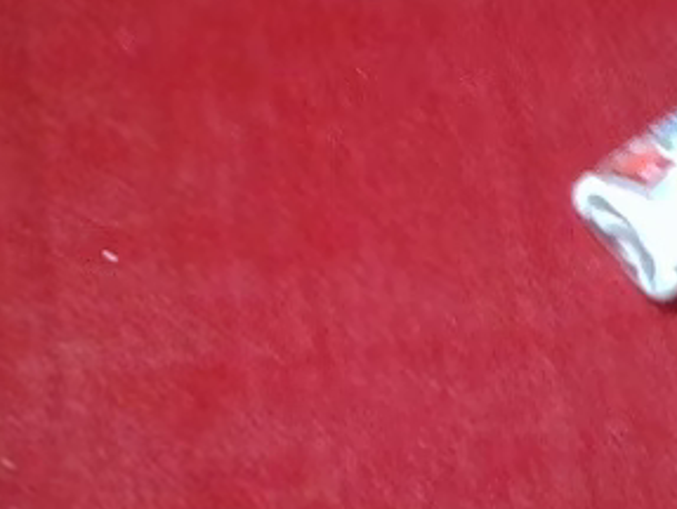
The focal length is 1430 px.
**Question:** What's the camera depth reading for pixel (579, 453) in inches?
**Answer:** 15.0 inches

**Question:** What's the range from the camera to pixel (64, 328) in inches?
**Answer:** 15.8 inches

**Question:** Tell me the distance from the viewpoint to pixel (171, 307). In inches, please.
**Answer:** 15.8 inches

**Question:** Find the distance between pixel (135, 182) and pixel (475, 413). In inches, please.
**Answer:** 4.6 inches

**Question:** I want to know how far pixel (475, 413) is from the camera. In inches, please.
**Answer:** 15.2 inches

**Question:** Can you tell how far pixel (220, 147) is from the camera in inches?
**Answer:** 16.3 inches

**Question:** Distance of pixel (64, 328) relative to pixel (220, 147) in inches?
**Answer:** 2.7 inches

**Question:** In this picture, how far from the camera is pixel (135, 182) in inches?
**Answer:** 16.3 inches

